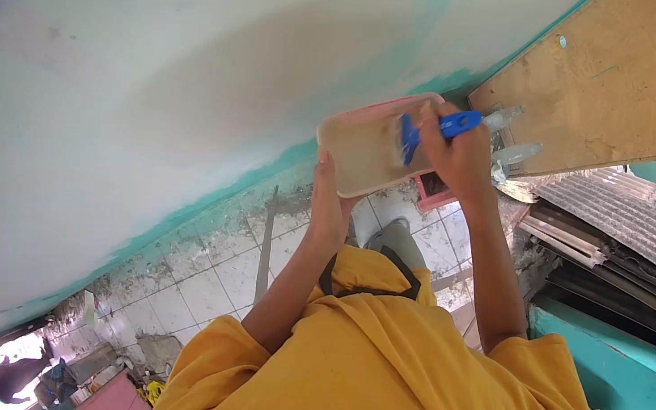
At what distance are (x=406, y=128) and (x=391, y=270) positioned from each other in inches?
10.51

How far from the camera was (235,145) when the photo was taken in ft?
2.21

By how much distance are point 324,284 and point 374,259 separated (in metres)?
0.13

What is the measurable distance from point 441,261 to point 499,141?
69.1cm

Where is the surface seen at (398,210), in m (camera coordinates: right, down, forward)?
(0.350, 0.026, 1.347)

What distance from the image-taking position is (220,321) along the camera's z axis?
0.35m

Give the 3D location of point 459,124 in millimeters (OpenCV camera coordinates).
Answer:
(134, -83, 252)

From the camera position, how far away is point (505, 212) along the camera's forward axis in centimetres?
131.6

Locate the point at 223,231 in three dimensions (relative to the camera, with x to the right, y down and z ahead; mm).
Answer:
(-552, 139, 1372)

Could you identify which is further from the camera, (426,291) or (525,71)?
(525,71)

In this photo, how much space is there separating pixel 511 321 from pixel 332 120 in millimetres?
380

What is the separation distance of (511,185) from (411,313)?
1378mm

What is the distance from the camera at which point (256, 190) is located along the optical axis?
1347 mm

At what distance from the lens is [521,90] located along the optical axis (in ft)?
2.77

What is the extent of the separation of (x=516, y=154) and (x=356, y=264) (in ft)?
2.12

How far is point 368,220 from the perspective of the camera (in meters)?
1.34

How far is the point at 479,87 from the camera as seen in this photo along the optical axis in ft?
3.79

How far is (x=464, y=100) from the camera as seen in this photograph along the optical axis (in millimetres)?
1343

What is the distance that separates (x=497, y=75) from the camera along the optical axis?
953 millimetres
